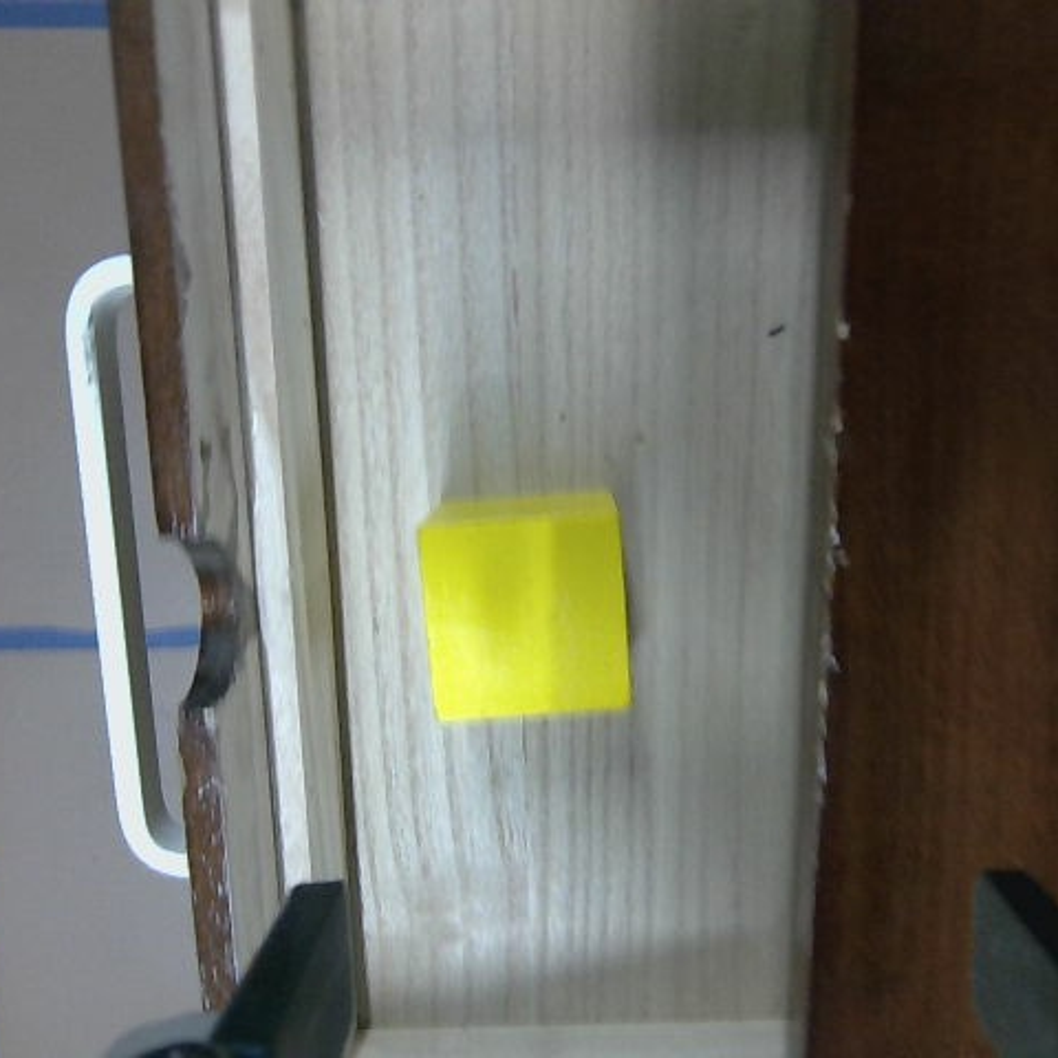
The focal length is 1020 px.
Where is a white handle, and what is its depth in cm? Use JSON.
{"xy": [155, 836], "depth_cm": 27.8}
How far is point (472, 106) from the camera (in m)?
0.28
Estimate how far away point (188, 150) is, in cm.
21.9
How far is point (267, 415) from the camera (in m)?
0.25
